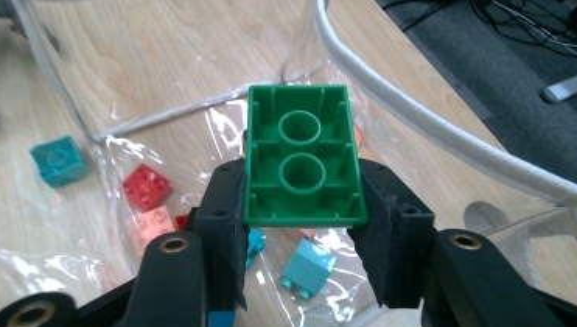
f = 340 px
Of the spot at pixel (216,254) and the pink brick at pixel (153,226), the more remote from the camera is the pink brick at pixel (153,226).
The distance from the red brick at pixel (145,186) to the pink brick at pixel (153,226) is 3.5 centimeters.
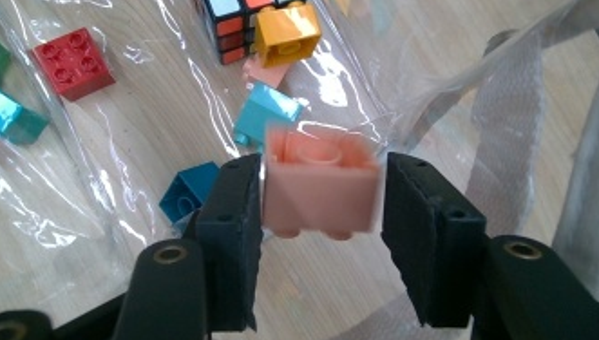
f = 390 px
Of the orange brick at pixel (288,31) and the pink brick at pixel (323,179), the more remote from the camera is the orange brick.
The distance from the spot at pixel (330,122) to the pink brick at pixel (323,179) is 18.2 centimeters.
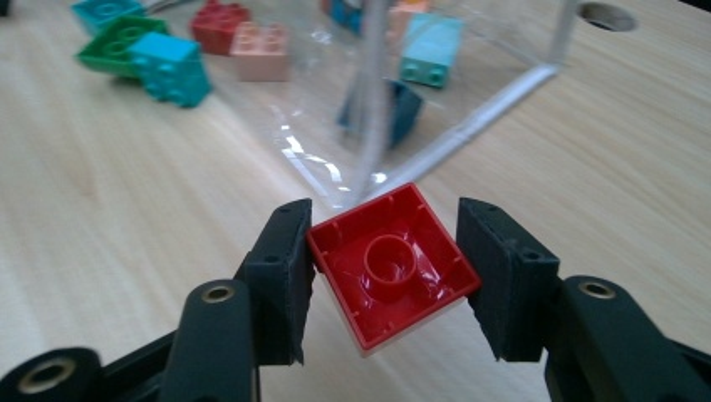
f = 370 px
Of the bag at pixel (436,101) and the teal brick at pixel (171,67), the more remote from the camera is the bag.
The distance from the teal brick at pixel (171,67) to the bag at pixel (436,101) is 15.5 centimeters.
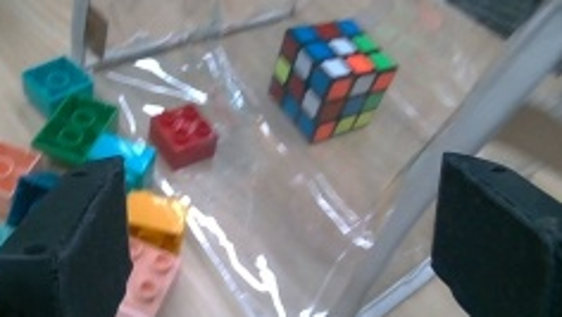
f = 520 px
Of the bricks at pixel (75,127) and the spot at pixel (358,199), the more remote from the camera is the spot at pixel (358,199).
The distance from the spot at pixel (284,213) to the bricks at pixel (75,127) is 13.2 centimeters.
